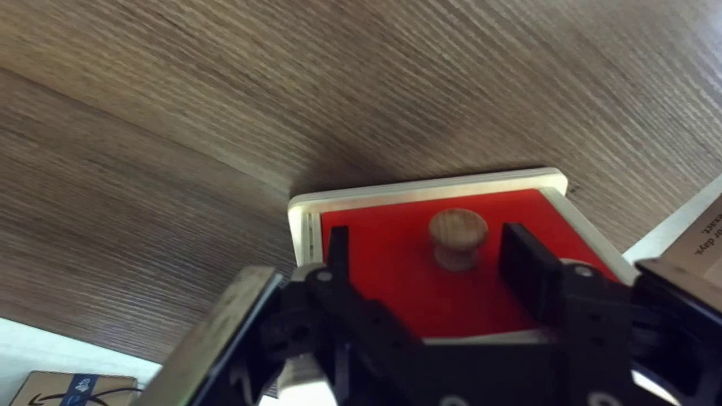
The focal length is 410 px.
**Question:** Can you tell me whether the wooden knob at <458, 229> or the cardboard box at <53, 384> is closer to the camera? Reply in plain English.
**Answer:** Looks like the wooden knob.

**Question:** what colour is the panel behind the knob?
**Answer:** bright red

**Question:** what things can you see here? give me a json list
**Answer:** ["wood-grain surface", "red panel with a pale wooden frame", "round wooden knob", "black gripper", "cardboard box with blue tape", "brown cardboard with printed text"]

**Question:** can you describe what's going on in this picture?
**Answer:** a black gripper is reaching toward a small wooden piece with a pale frame, with its fingers on either side of a round knob. it's all over a brown wood-grain surface, and bits of cardboard packaging show at the lower left and right edges.

